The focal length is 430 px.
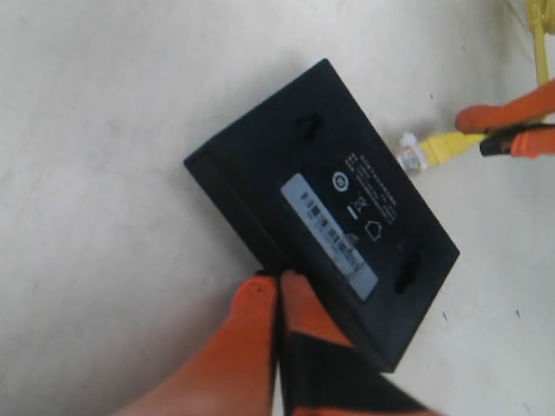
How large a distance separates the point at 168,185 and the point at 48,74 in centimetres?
3.9

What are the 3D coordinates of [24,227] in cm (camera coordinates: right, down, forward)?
(-5.6, 0.9, 9.6)

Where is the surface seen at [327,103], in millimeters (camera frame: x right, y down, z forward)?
(16, -26, 132)

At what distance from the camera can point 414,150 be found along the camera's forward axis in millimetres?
174

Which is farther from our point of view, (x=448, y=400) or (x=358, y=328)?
(x=448, y=400)

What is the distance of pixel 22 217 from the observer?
0.096 metres

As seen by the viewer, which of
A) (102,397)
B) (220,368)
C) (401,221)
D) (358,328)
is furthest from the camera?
(401,221)

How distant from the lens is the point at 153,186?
0.372 feet

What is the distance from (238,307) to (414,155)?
0.110 metres

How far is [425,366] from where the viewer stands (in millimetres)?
153

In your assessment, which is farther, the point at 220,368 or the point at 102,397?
the point at 102,397

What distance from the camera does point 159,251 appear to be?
110mm

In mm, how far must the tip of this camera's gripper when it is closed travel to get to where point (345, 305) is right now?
18

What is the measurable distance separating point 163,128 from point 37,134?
0.101 ft

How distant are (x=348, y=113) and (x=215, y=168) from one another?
0.168 ft

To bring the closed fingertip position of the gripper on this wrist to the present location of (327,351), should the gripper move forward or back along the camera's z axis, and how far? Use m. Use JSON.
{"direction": "back", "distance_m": 0.041}

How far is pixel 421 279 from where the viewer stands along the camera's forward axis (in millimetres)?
135

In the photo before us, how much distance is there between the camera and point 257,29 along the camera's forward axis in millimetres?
148

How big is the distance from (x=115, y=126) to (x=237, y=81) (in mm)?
43

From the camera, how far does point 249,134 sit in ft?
0.367

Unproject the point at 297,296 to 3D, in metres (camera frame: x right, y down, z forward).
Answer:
(0.005, 0.025, 0.100)

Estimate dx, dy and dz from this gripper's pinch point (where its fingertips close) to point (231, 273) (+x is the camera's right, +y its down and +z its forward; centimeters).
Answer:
(-1.4, -0.8, 0.0)

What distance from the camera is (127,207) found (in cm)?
10.9

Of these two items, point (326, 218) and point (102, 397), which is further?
point (326, 218)

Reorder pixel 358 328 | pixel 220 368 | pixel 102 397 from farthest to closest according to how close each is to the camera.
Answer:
1. pixel 358 328
2. pixel 102 397
3. pixel 220 368

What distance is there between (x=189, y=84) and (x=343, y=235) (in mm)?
63

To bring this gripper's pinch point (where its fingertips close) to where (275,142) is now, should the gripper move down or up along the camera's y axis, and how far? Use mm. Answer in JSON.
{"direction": "up", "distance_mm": 45}
